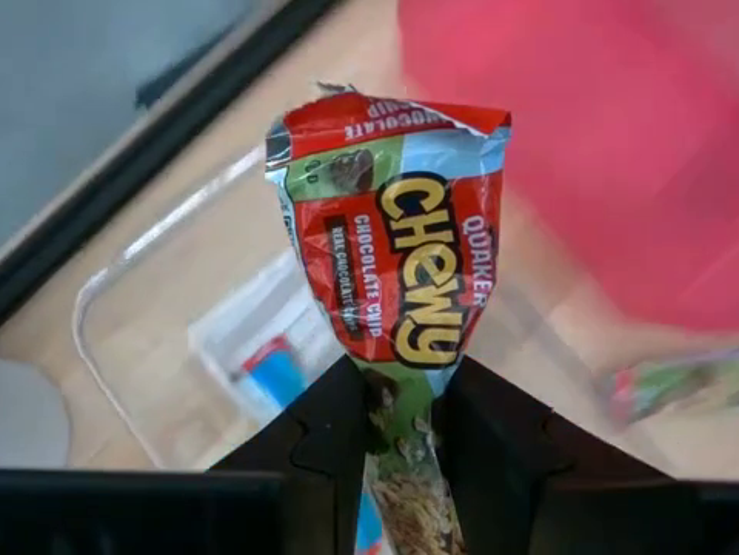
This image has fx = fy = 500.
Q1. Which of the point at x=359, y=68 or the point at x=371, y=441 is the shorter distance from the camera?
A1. In the comparison between the point at x=359, y=68 and the point at x=371, y=441, the closer to the camera is the point at x=371, y=441.

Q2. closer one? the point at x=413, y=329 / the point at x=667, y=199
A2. Comparing how far the point at x=413, y=329 and the point at x=667, y=199 are from the camera, the nearer is the point at x=413, y=329.

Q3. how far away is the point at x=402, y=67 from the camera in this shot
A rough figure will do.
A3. The point at x=402, y=67 appears at a camera distance of 342 millimetres.

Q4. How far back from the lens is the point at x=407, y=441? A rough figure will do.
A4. In this image, the depth of the point at x=407, y=441 is roughly 82 millimetres.

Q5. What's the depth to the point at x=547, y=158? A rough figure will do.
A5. The point at x=547, y=158 appears at a camera distance of 337 millimetres.

